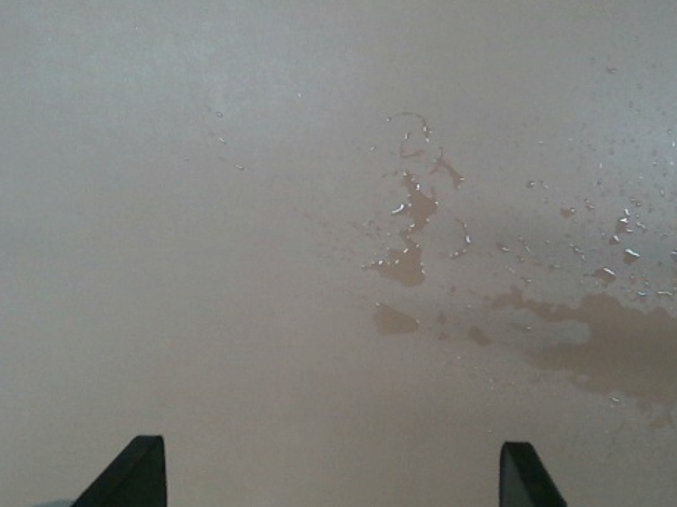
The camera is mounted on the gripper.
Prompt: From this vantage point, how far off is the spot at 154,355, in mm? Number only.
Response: 635

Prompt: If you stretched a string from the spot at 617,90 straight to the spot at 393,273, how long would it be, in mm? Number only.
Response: 289

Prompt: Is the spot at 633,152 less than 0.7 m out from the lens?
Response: Yes.

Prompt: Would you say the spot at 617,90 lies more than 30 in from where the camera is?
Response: No.

